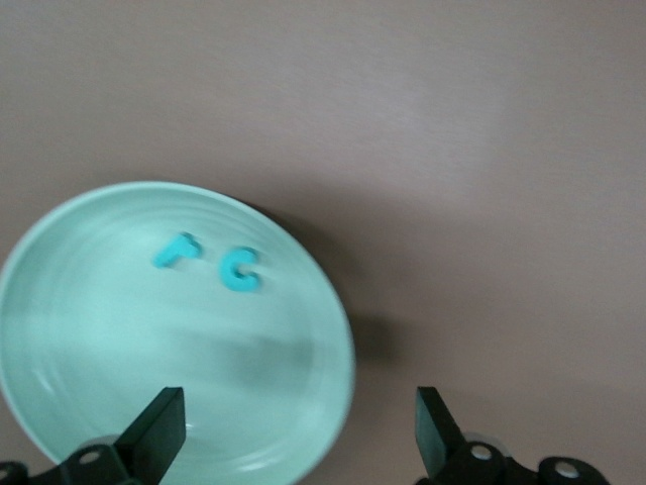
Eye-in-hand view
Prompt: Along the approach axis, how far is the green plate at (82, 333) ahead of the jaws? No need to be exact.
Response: approximately 7 centimeters

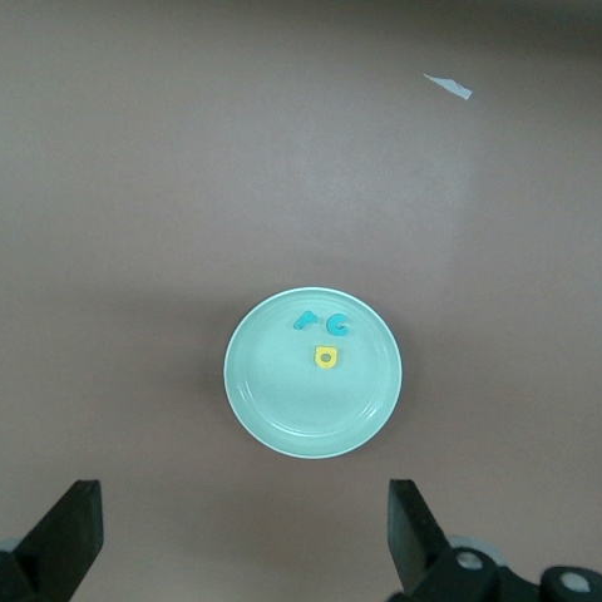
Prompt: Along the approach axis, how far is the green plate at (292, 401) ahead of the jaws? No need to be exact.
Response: approximately 40 centimeters

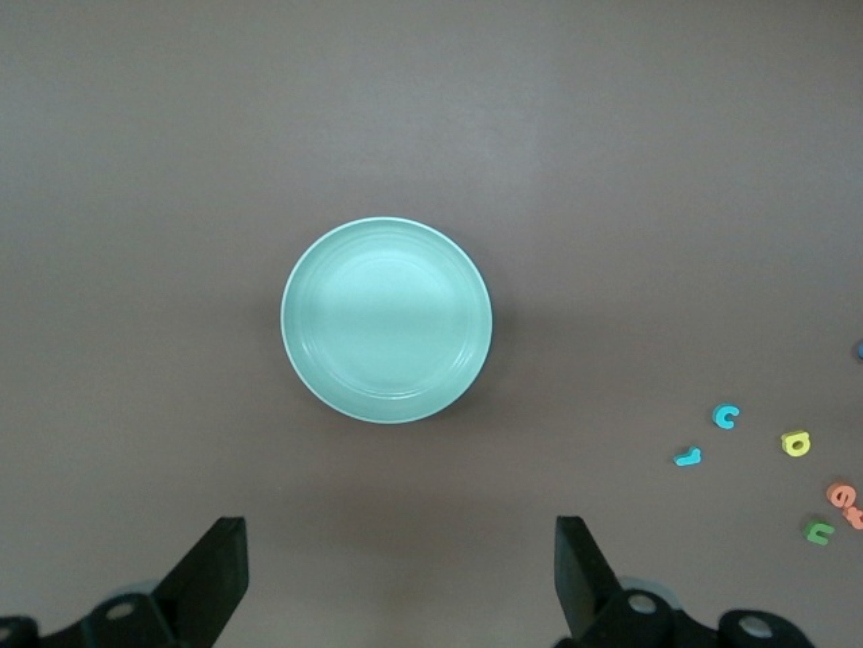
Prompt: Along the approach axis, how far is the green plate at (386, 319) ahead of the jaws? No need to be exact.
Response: approximately 35 centimeters

